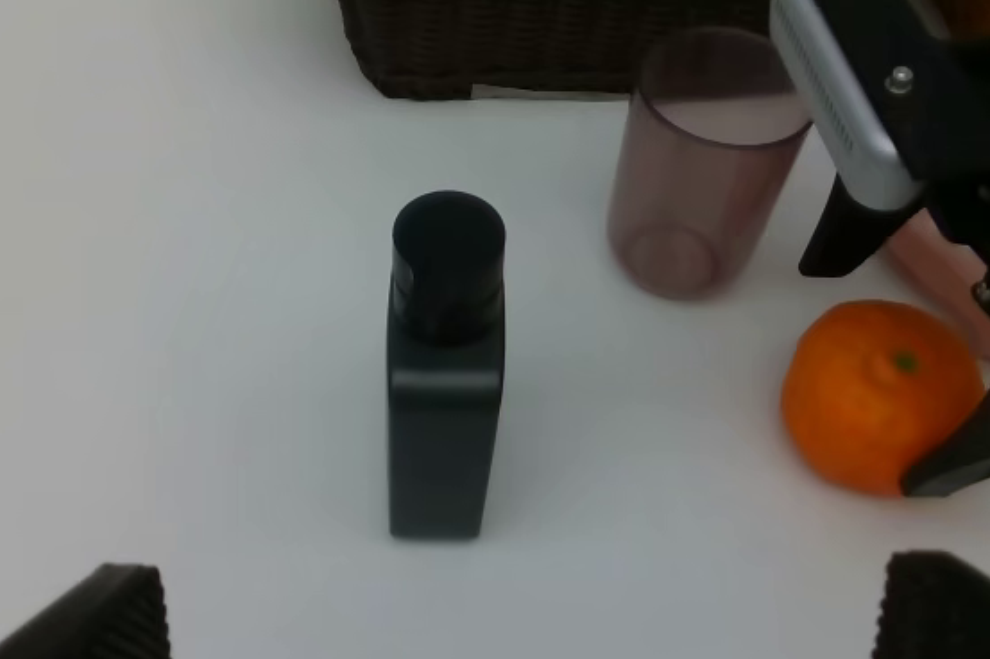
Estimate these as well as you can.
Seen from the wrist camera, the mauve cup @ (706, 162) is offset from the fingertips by 7.5 centimetres right.
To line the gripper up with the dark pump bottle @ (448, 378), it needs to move 1.4 centimetres left.
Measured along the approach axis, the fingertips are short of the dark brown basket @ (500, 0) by 38.9 centimetres.
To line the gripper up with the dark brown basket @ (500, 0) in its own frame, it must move 2.1 centimetres up.
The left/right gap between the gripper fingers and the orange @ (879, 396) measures 13.5 centimetres right.
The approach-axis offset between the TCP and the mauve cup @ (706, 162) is 27.8 centimetres.
